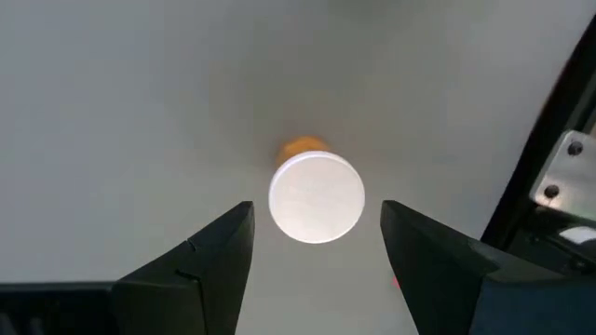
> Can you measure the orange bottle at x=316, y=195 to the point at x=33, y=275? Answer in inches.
8.6 inches or so.
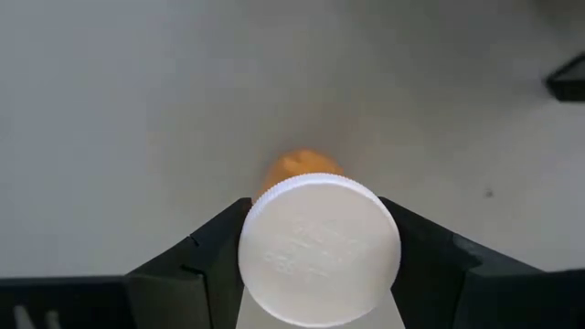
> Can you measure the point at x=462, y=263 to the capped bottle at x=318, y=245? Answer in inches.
1.4 inches or so.
